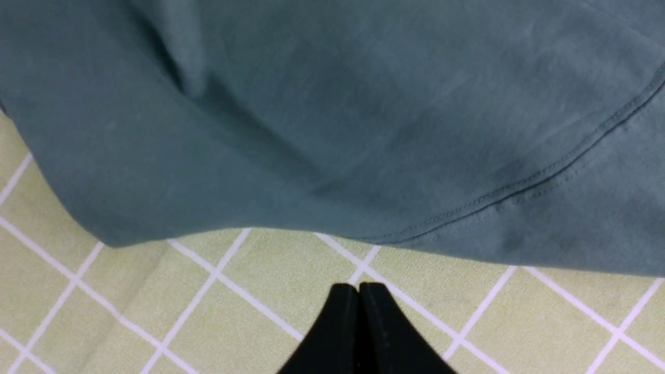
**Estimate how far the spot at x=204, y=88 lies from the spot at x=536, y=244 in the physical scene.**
5.8 inches

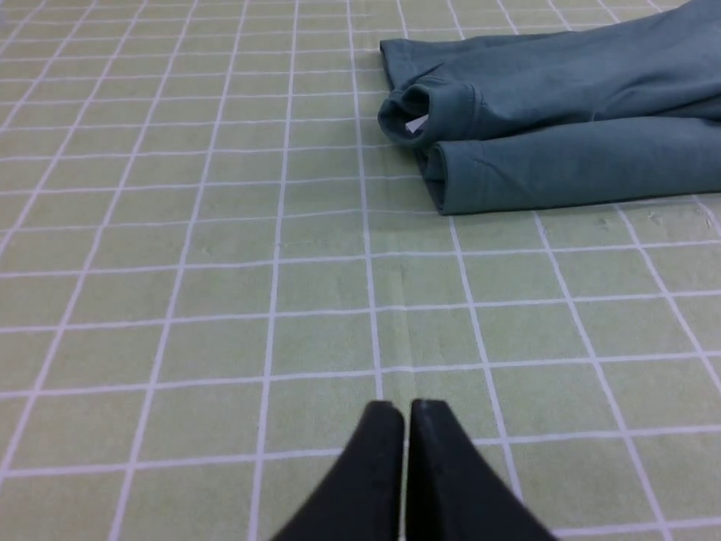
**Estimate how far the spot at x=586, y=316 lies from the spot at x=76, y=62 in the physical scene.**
17.6 inches

